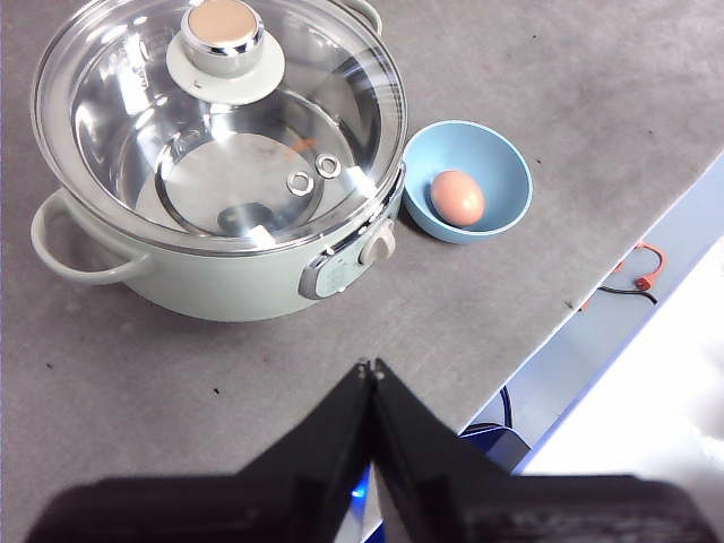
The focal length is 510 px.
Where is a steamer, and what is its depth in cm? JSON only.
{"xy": [226, 283], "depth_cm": 32.8}
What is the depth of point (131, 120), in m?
0.39
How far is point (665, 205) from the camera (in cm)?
54.0
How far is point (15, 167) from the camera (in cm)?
45.7
